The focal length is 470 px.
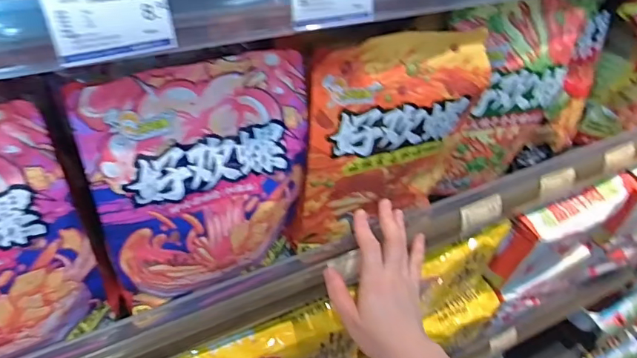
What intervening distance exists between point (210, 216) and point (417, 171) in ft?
0.712

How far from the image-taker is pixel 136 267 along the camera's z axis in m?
0.405

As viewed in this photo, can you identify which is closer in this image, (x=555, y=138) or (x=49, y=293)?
(x=49, y=293)

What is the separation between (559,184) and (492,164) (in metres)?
0.173

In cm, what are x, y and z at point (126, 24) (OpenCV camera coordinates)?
(-11.4, -9.1, 27.8)

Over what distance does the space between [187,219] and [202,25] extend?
168 millimetres

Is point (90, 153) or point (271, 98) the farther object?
point (271, 98)

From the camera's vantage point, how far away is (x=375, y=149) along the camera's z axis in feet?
1.436

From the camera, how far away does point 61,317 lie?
0.400 m

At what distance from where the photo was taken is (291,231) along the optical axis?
1.709 feet

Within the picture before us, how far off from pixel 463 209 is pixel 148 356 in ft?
1.497

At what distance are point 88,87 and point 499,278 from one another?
2.274ft

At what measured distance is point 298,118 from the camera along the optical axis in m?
0.402

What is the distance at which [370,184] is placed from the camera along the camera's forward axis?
0.476 m

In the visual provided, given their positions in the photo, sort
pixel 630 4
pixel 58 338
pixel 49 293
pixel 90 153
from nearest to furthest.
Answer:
pixel 90 153 → pixel 49 293 → pixel 58 338 → pixel 630 4

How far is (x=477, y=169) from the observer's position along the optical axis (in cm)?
58.7

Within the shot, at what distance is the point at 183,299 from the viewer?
47.4cm

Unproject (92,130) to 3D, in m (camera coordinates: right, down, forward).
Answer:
(-0.155, -0.034, 0.322)

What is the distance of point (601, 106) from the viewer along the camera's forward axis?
712 mm

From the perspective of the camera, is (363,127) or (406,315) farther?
(406,315)

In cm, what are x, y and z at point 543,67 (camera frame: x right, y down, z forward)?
(24.8, -12.3, 51.8)

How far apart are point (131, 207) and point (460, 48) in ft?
1.037

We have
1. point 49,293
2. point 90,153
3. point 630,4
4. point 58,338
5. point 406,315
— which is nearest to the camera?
point 90,153
